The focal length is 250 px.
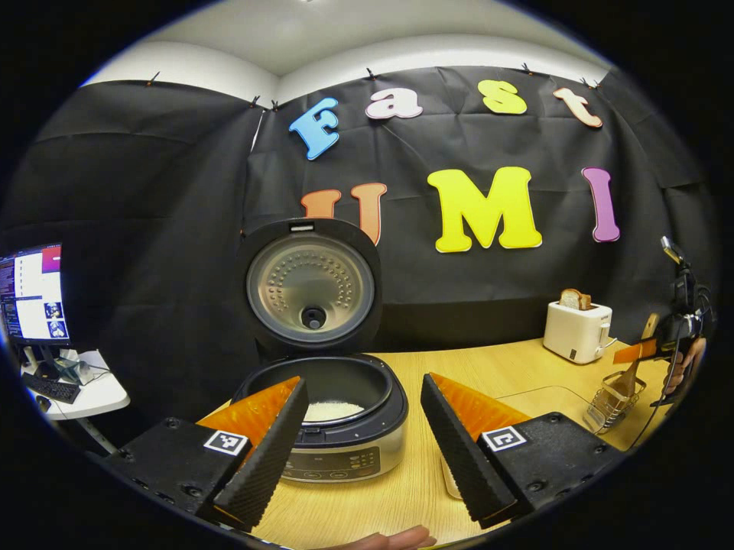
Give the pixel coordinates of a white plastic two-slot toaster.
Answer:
(576, 330)

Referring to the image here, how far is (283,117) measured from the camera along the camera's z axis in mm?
865

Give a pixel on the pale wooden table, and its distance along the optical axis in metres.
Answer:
[491,367], 0.522 metres

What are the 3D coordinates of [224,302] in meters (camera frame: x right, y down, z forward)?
(-0.535, 0.118, 0.792)

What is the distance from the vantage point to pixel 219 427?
71mm

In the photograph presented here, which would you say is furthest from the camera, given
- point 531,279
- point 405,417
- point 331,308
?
point 531,279

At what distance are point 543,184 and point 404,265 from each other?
1.738 feet

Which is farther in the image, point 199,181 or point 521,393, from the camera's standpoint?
point 199,181

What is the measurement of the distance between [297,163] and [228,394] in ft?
3.547

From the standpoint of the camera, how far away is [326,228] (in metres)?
0.297

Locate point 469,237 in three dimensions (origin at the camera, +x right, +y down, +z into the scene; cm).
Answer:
(29.4, -12.4, 64.6)

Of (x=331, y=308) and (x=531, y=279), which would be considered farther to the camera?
(x=531, y=279)

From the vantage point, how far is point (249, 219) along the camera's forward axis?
0.841m

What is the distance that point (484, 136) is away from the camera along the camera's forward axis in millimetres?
593

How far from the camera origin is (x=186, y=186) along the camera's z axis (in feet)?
2.173

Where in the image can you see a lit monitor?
(31, 294)

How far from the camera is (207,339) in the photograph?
0.720 m

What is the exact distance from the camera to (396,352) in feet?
2.410

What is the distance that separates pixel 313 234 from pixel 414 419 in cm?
38.7

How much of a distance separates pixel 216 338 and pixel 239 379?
0.714 feet
